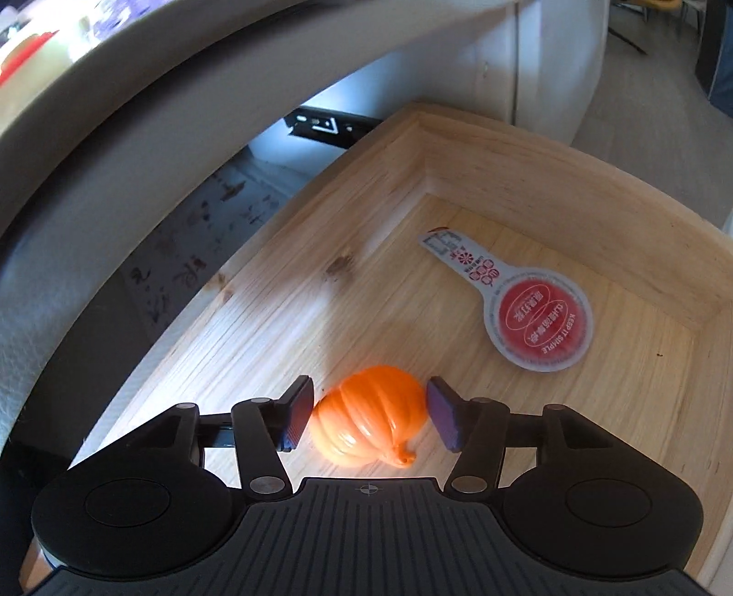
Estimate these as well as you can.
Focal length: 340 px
Q: Along the viewing direction, how far away is the spot at pixel x=387, y=182?
a. 19.0 cm
b. 51.4 cm
c. 84.5 cm
d. 31.3 cm
A: a. 19.0 cm
Q: Can you tell me whether the spot at pixel x=328, y=374 or the spot at pixel x=158, y=383 is closer to the camera?
a. the spot at pixel x=328, y=374
b. the spot at pixel x=158, y=383
A: b. the spot at pixel x=158, y=383
Q: Is the spot at pixel x=534, y=178 nearer the camera than the spot at pixel x=416, y=192 is?
a. Yes
b. No
A: a. Yes
Q: how far apart the spot at pixel x=361, y=407 and the spot at pixel x=328, y=374
a. 11.9 cm
b. 19.4 cm
c. 7.3 cm
d. 4.5 cm
A: d. 4.5 cm
